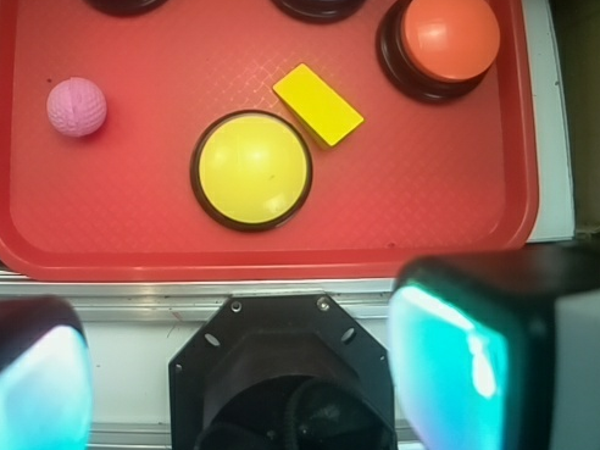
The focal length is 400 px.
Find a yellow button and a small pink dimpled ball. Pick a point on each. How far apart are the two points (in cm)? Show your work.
Yellow button: at (253, 170), depth ≈ 28.1 cm
Small pink dimpled ball: at (76, 106), depth ≈ 28.6 cm
Difference across the image ≈ 13.5 cm
Depth difference = 28.6 - 28.1 = 0.5 cm
Total distance = sqrt(difference across the image^2 + depth difference^2) = sqrt(13.5^2 + 0.5^2) = 13.5 cm
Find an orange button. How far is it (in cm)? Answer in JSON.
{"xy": [444, 38], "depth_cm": 29.0}
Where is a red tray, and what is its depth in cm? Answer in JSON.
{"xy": [423, 209], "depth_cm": 31.3}
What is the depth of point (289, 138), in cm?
28.3
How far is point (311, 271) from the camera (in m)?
0.298
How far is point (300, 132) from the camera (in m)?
0.315
